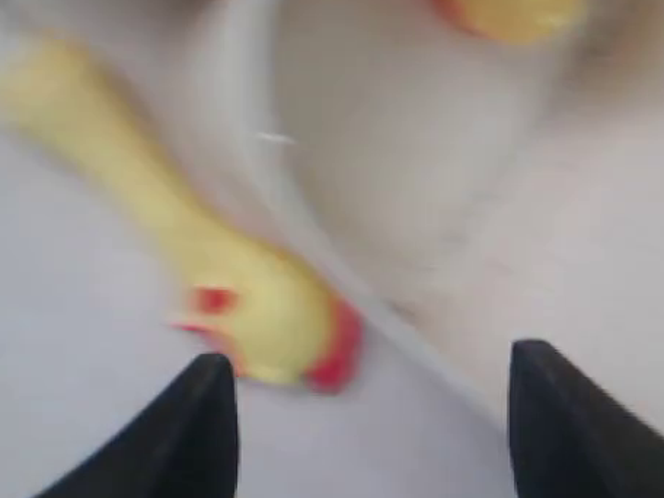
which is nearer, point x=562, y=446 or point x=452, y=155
point x=562, y=446

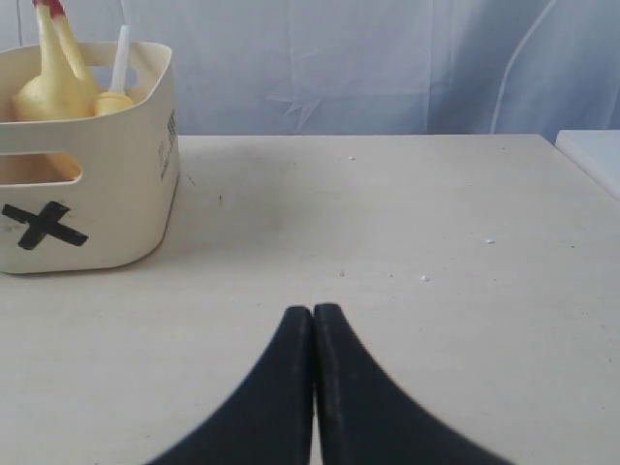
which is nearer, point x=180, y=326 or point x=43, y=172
point x=180, y=326

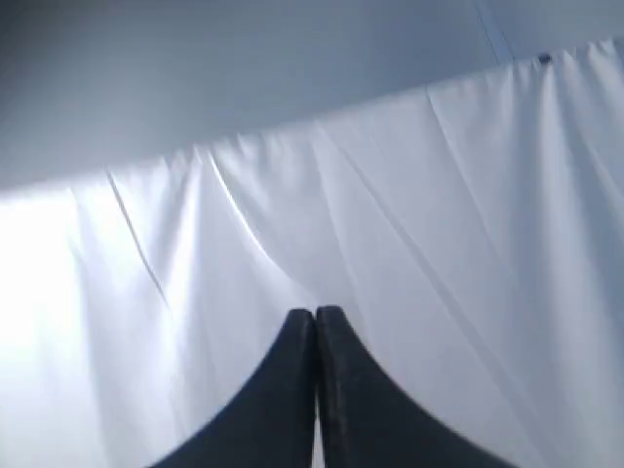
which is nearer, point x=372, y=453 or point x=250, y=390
point x=372, y=453

